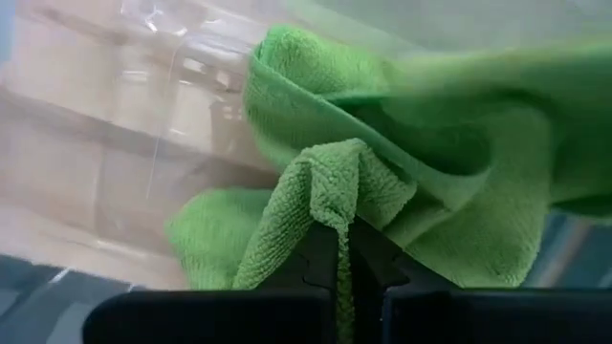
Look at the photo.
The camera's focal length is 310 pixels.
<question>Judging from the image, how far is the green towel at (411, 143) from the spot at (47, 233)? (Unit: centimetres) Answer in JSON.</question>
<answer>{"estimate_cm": 20.2}</answer>
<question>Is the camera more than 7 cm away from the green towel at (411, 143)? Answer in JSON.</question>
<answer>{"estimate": true}</answer>
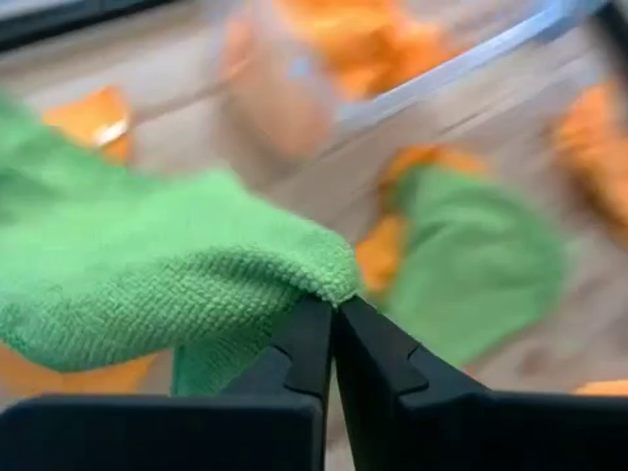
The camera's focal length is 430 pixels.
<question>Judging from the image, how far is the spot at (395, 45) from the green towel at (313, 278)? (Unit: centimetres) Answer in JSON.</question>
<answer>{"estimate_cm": 28.4}</answer>
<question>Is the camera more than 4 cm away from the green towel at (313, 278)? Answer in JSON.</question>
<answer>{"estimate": true}</answer>
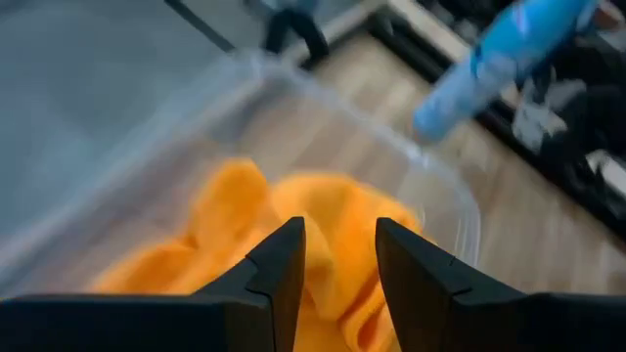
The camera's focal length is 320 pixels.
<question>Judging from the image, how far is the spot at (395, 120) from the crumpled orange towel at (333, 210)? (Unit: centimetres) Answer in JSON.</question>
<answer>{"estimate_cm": 28.6}</answer>
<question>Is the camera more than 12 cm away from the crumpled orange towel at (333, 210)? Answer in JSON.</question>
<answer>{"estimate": true}</answer>
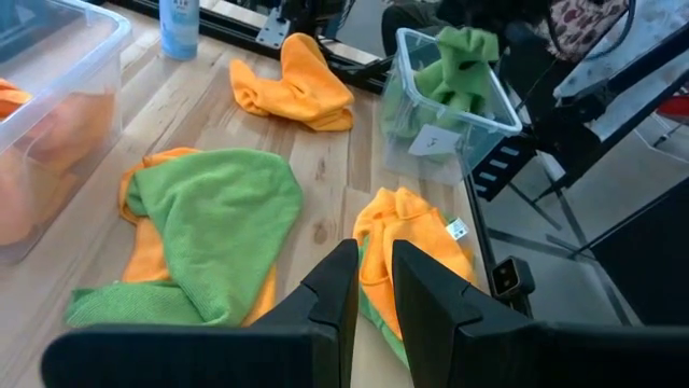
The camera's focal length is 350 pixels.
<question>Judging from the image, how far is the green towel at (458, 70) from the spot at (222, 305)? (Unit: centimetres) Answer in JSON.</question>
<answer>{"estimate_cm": 48.3}</answer>
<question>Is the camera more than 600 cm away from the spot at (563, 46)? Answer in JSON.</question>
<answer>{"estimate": false}</answer>
